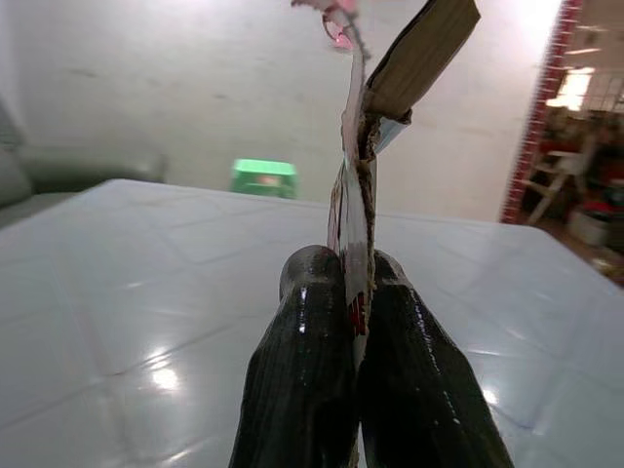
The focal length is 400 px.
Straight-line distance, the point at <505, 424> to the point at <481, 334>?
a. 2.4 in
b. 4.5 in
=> b.
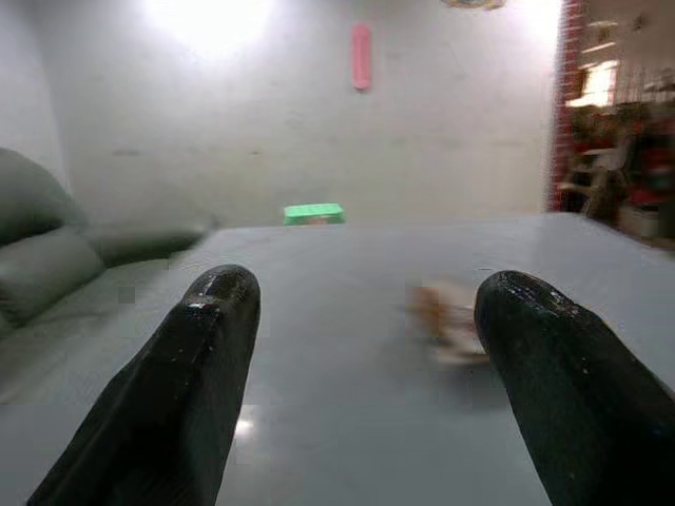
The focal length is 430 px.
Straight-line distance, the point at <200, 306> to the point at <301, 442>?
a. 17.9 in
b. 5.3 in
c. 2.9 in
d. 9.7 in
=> d.
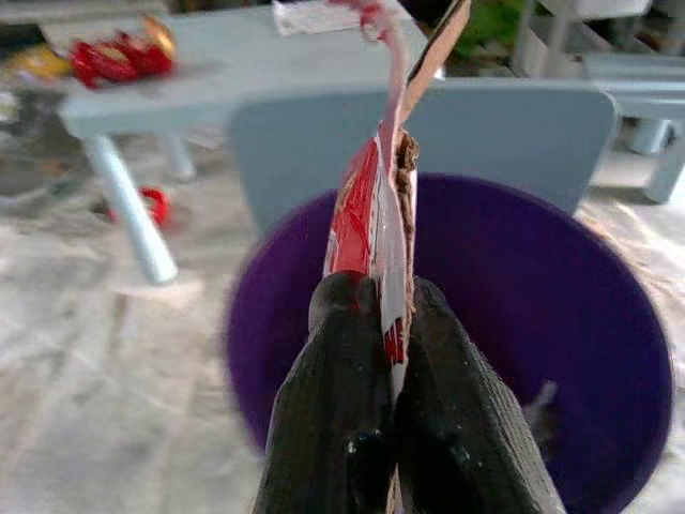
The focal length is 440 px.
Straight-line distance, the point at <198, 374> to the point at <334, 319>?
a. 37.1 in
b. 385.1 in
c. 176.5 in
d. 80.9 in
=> a.
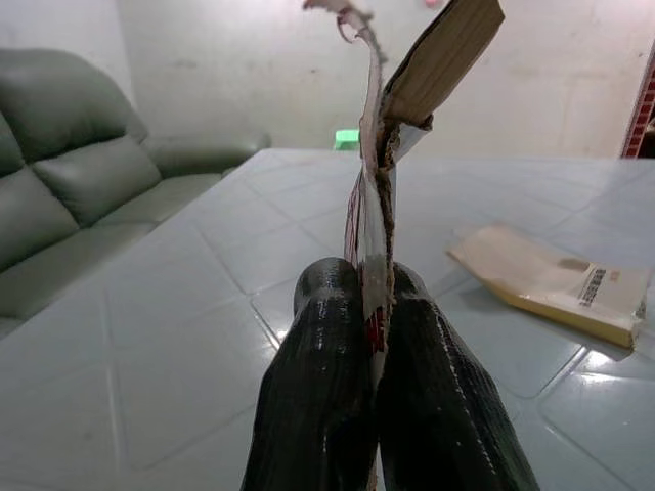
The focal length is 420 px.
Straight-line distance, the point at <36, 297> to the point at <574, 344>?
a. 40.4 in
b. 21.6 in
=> a.
